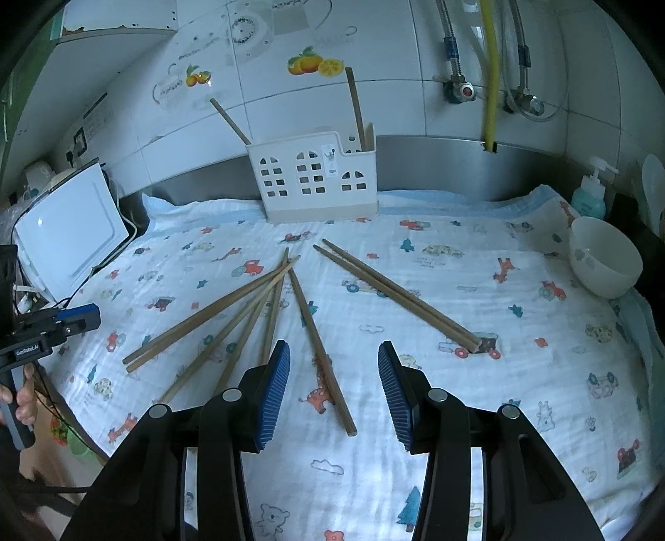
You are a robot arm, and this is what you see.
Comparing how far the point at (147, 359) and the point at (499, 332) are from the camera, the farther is the point at (147, 359).
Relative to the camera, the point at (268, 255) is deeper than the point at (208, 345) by 11.5 cm.
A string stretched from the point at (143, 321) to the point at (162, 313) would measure 3.5 cm.
